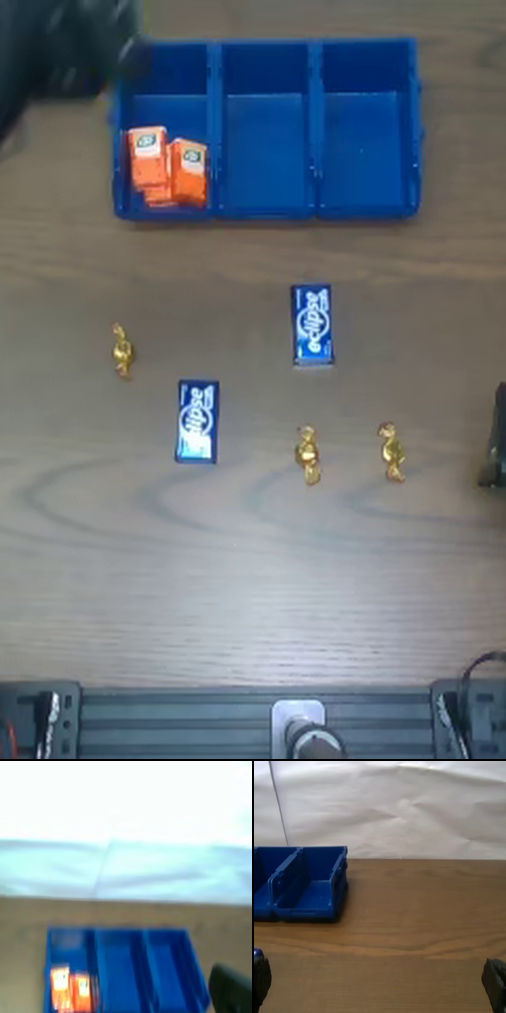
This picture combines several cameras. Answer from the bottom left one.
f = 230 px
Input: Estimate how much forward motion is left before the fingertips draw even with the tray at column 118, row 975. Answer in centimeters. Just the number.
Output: 28.9
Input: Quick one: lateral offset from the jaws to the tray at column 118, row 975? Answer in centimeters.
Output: right by 3.6
